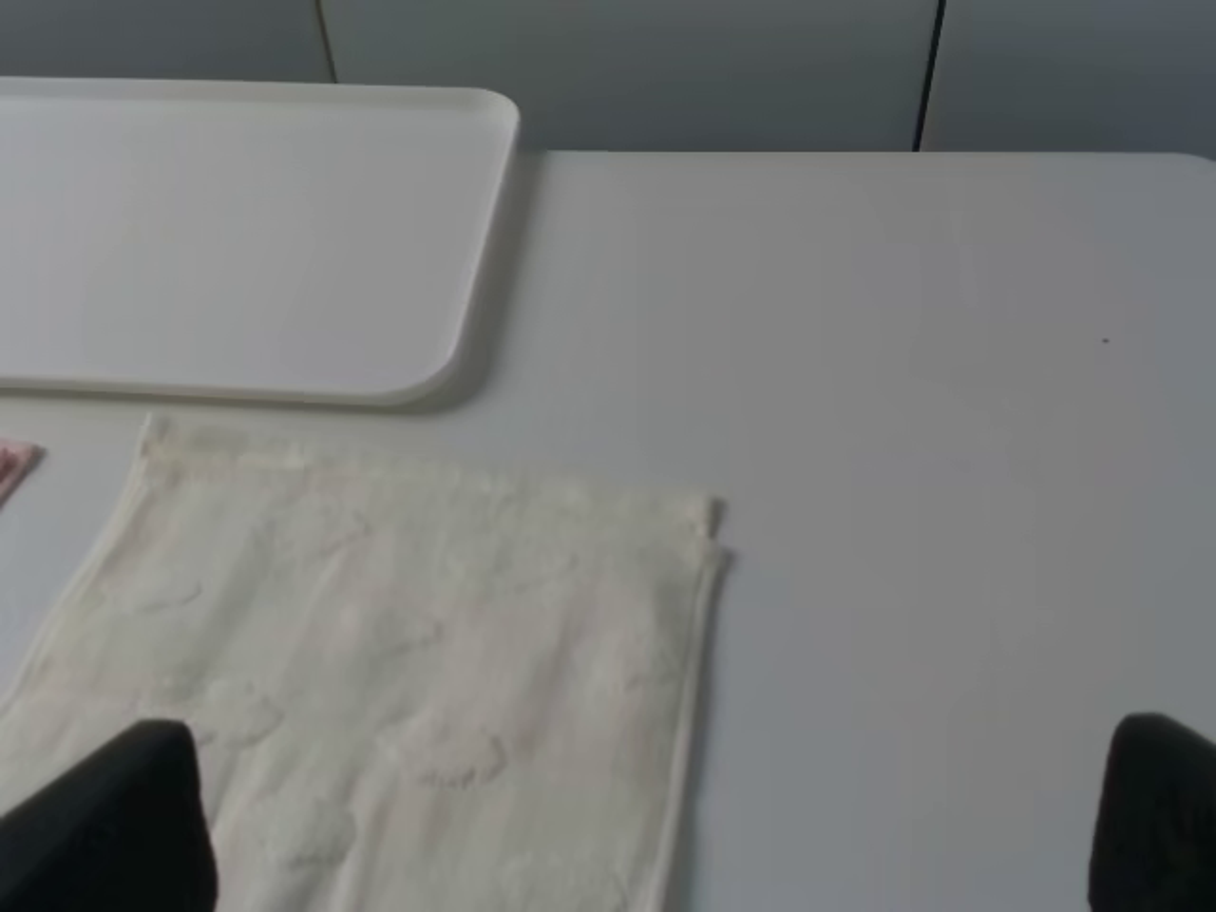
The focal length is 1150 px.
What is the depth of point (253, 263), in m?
0.607
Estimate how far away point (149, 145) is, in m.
0.677
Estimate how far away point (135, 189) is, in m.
0.650
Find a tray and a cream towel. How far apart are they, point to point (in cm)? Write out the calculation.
Tray: at (247, 228), depth ≈ 62.5 cm
Cream towel: at (380, 703), depth ≈ 42.1 cm
Gap across the image ≈ 24.0 cm
Depth gap = 62.5 − 42.1 = 20.4 cm
Straight-line distance = √(gap across the image² + depth gap²) = √(24.0² + 20.4²) = 31.5 cm
